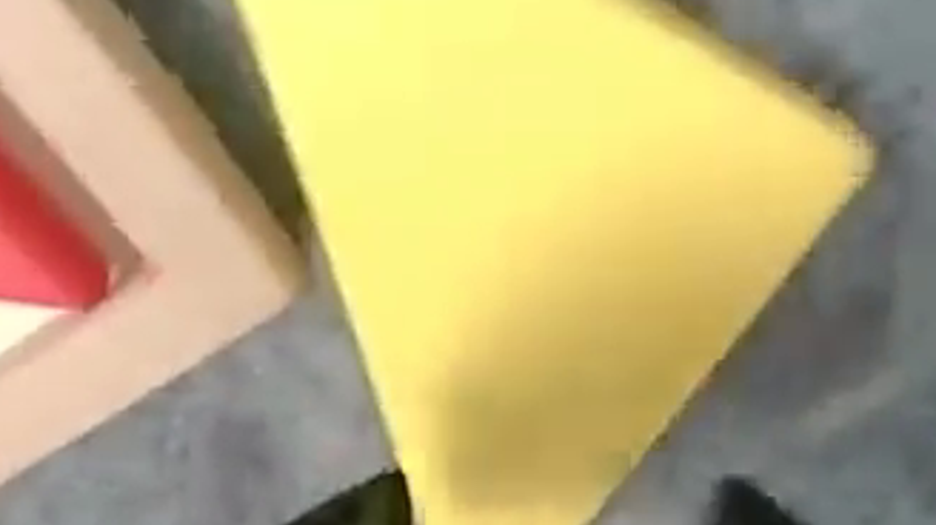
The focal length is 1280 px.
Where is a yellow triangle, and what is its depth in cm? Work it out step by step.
Location: (495, 175)
Edges: (303, 189), (719, 41)
Size in the image = sqrt((719 - 303)^2 + (189 - 41)^2) = 442 px
True size: about 3.9 cm
Depth = focal length * true size / size in the image = 1280 * 3.9 / 442 = 11.3 cm
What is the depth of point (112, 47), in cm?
11.1
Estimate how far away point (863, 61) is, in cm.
11.9
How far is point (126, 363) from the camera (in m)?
0.125
